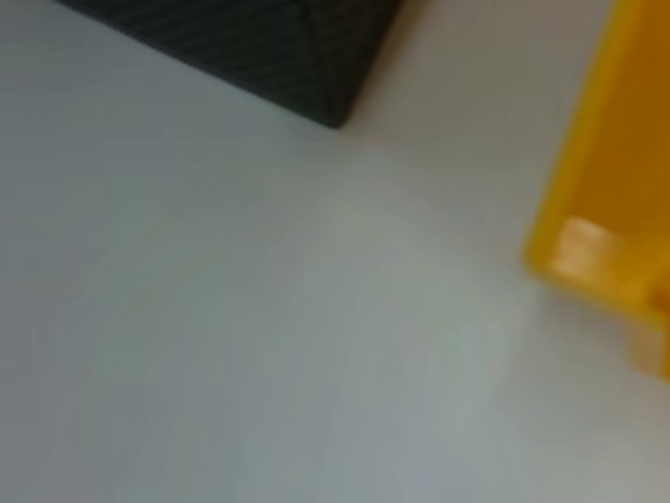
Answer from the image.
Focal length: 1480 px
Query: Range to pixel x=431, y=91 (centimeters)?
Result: 22.0 centimeters
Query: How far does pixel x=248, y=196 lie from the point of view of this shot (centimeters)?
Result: 21.9 centimeters
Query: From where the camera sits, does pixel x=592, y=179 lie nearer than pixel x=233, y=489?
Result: Yes
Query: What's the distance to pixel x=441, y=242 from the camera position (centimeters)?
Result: 21.5 centimeters
